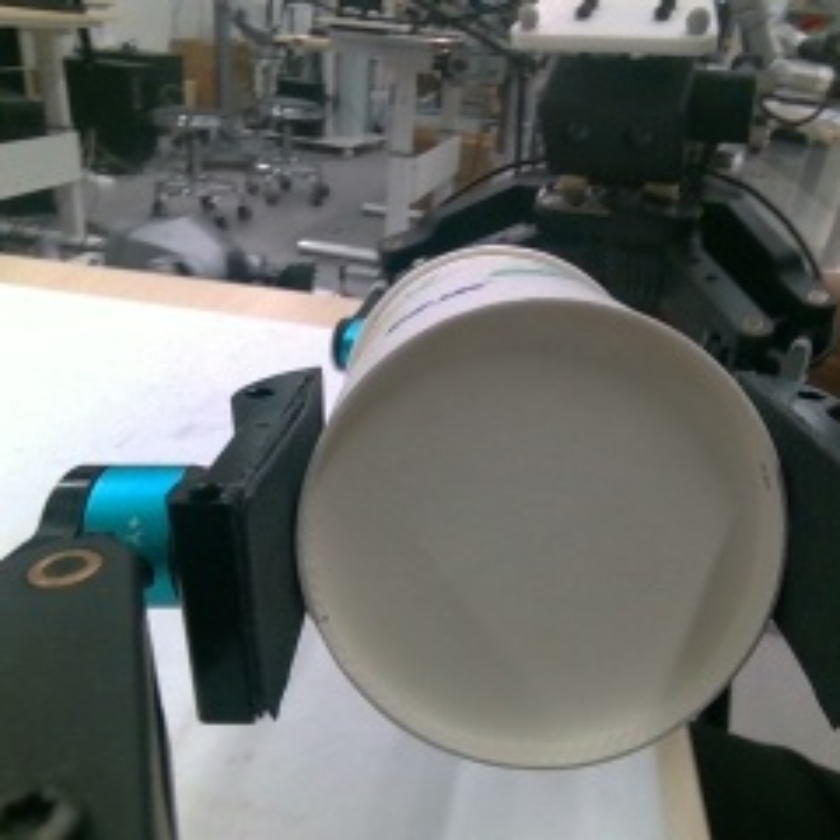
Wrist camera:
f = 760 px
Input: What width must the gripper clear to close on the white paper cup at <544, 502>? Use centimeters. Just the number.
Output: 5.4
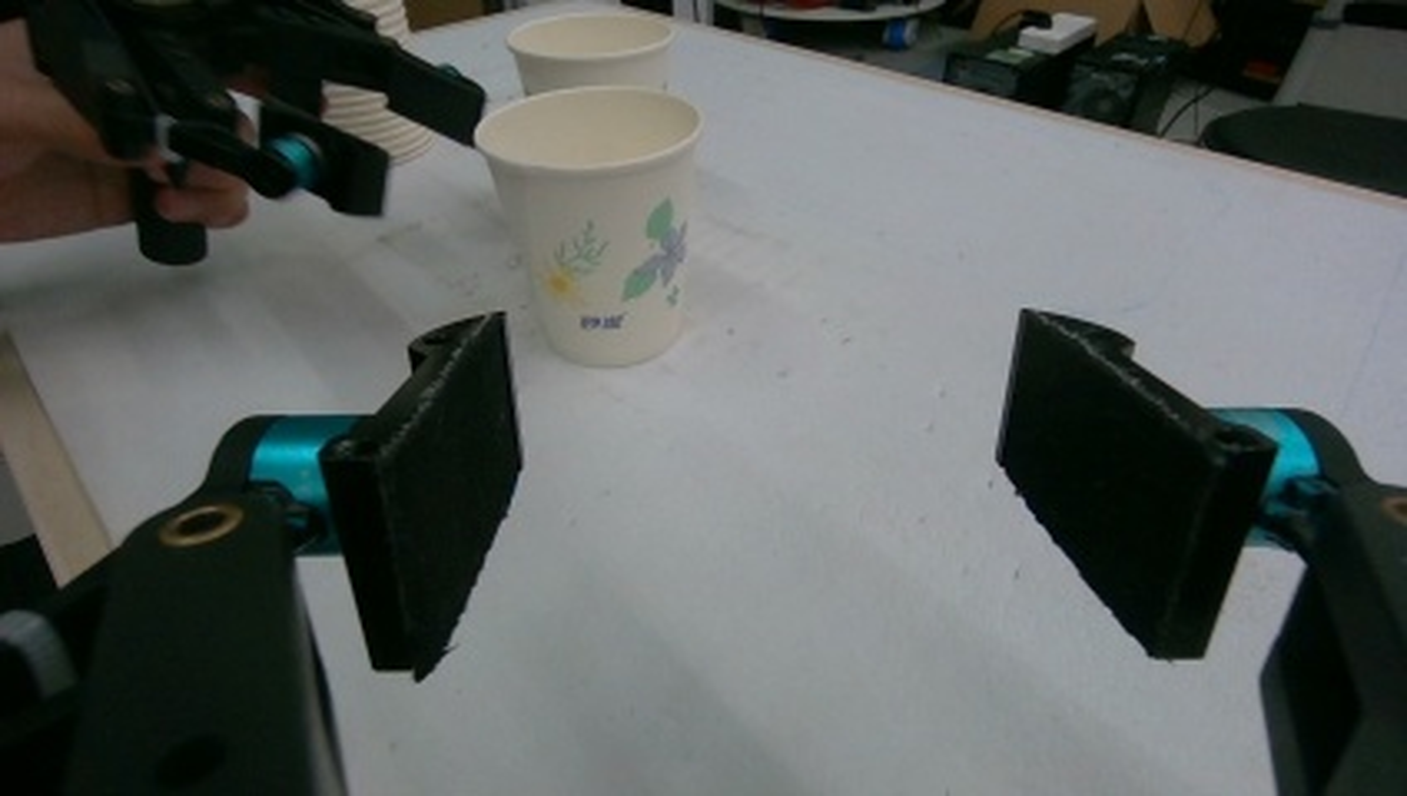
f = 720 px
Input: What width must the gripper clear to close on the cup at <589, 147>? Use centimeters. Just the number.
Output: 5.9
